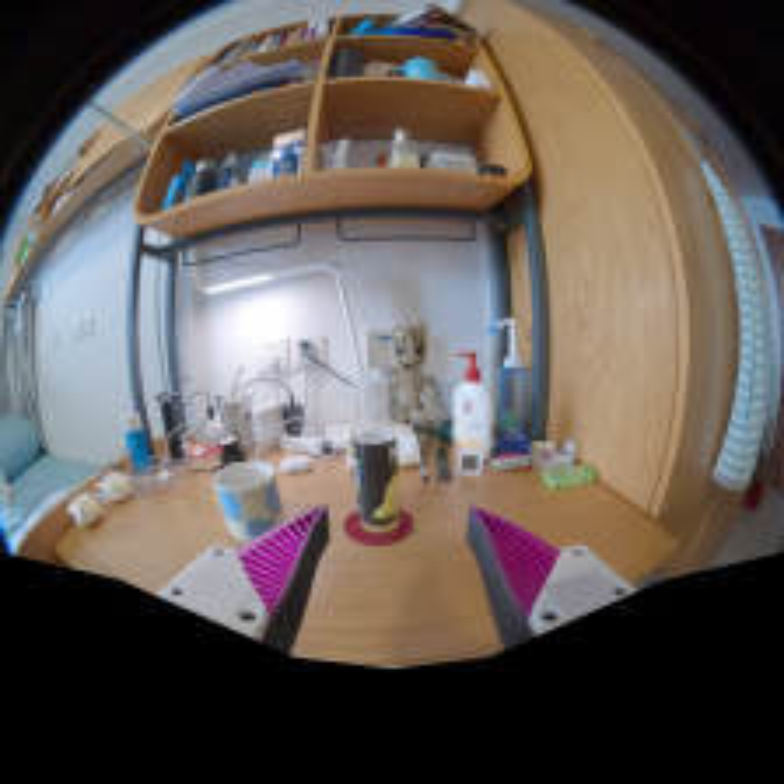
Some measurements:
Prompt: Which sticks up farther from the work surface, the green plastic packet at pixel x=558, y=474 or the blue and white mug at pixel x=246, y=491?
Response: the blue and white mug

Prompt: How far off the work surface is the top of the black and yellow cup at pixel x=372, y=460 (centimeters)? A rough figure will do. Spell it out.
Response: eleven centimetres

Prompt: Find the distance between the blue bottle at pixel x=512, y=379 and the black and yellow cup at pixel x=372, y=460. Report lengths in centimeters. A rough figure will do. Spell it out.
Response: forty-seven centimetres

